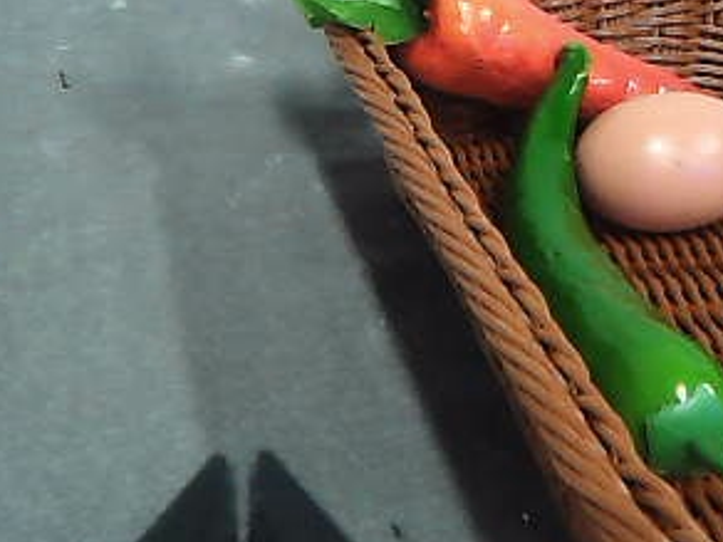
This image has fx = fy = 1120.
depth reading for point column 129, row 523 ... 278 mm
spatial distance point column 481, row 162 to point column 191, row 491 ... 315 mm
point column 526, row 501 camera depth ... 297 mm
camera proximity point column 521, row 471 vs point column 191, row 491 ... point column 191, row 491
point column 466, row 196 z-depth ... 290 mm
